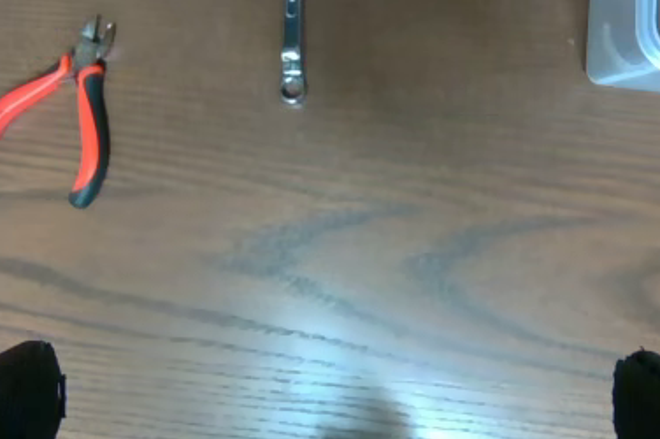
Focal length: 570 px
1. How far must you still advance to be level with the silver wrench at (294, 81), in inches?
It's 9.7 in.
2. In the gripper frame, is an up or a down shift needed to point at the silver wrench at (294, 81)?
Go down.
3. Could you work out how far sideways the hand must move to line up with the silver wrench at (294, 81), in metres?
Something like 0.026 m left.
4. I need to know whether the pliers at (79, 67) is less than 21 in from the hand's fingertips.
Yes.
